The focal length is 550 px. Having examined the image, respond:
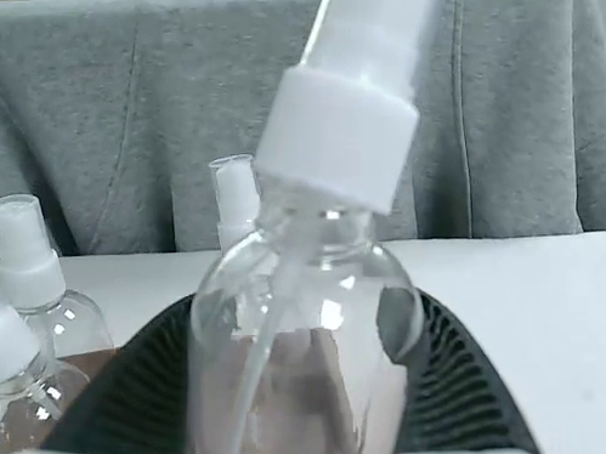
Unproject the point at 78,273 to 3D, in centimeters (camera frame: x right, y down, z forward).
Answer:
(-20.6, 4.3, 50.9)

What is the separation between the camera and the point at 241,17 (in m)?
0.400

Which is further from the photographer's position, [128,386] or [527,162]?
[527,162]

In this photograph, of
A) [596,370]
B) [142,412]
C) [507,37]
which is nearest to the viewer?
[142,412]

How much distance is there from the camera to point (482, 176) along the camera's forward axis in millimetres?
451

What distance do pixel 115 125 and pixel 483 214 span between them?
0.310 meters

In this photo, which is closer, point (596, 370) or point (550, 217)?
point (596, 370)

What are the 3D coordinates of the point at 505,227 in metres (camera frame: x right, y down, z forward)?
(0.171, 0.001, 0.459)

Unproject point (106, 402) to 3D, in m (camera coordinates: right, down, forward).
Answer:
(-0.033, 0.030, 0.093)

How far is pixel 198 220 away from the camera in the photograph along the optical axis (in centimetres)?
46.7

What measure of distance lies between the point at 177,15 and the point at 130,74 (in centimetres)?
5.7

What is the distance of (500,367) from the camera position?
32.4 centimetres

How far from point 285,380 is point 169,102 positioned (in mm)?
358

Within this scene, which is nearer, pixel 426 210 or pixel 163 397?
pixel 163 397

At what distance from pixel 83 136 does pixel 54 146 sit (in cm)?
2.7

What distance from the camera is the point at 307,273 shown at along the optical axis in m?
0.101

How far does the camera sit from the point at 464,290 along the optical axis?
398mm

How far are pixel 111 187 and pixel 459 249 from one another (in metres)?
0.299

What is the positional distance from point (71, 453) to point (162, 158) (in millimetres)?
387

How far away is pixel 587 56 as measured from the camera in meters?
0.423

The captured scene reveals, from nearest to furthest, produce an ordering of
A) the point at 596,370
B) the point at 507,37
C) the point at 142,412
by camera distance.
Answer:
the point at 142,412 → the point at 596,370 → the point at 507,37

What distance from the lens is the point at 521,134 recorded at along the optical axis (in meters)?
0.432

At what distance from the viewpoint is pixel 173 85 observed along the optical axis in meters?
0.419
